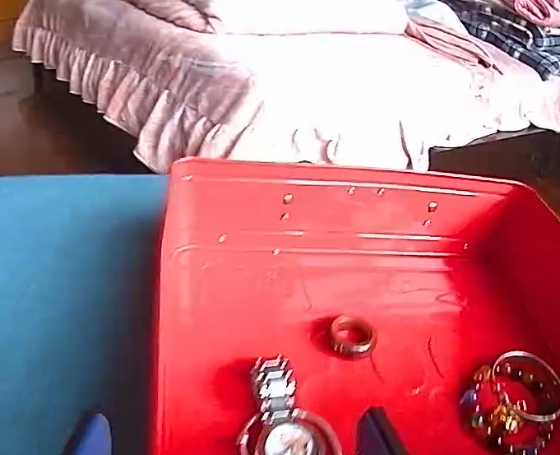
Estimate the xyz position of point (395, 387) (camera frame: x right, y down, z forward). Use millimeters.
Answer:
(62, 82, 252)

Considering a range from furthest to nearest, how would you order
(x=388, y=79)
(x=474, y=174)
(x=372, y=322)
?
(x=474, y=174), (x=388, y=79), (x=372, y=322)

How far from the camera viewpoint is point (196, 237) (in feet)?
1.038

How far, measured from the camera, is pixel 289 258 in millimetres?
328

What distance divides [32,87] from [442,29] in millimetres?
1788

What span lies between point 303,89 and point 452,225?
0.629 metres

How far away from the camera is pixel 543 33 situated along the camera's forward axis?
142.2 cm

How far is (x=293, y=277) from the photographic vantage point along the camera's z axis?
313 mm

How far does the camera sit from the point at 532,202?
0.317 metres

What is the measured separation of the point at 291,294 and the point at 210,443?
113 millimetres

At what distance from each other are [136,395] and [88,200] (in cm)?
18.3

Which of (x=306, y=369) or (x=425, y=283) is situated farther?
(x=425, y=283)

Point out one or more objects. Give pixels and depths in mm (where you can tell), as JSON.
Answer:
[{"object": "red plastic bin", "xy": [398, 228], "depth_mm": 338}, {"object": "brown ring", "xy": [350, 336]}, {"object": "silver watch", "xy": [289, 450], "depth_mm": 203}]

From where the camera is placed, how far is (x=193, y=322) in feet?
0.884

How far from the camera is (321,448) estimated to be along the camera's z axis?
0.209 meters

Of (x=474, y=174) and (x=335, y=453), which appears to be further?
(x=474, y=174)

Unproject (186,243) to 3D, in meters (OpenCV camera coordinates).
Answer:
(-0.059, 0.010, 0.315)

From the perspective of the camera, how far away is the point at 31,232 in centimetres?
31.8
